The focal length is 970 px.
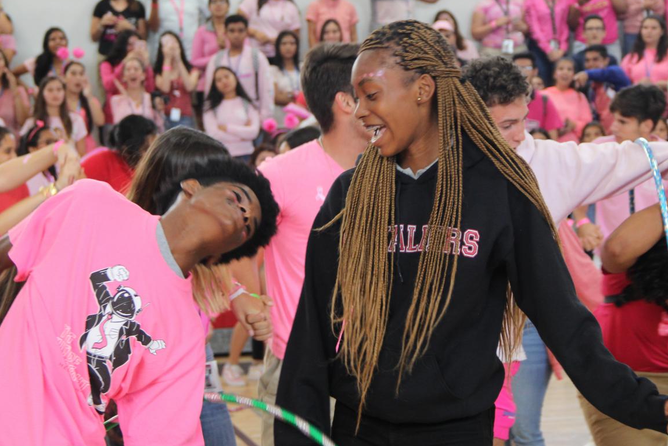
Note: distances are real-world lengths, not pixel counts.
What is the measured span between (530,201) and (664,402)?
607 millimetres

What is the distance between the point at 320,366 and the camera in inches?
103

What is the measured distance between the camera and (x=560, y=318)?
8.10 feet

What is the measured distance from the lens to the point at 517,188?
2.53 meters

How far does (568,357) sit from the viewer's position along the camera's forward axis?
247cm

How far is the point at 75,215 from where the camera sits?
8.44ft

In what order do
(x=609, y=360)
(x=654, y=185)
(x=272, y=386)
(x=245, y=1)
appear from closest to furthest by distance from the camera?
(x=609, y=360), (x=272, y=386), (x=654, y=185), (x=245, y=1)

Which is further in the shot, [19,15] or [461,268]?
[19,15]

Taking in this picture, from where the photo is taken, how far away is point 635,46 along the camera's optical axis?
461 inches

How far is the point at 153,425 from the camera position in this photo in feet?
8.22

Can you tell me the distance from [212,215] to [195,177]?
11.9 inches

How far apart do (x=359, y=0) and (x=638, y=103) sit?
8.29 meters

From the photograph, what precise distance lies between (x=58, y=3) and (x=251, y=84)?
11.1ft

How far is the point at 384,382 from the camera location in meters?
2.49

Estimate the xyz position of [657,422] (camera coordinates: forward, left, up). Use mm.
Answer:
(2433, -814, -502)

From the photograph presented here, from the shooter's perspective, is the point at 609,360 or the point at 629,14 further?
the point at 629,14

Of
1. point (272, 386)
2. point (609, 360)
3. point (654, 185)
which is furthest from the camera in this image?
point (654, 185)

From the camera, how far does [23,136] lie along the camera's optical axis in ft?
27.8

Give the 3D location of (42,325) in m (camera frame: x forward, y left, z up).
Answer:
(2.44, 0.74, -0.26)

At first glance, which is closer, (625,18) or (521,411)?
(521,411)

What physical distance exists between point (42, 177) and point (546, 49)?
7.02 m

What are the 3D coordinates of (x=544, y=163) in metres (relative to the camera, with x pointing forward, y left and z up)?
(3.43, -0.74, 0.21)

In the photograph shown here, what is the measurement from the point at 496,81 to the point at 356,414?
1422 mm
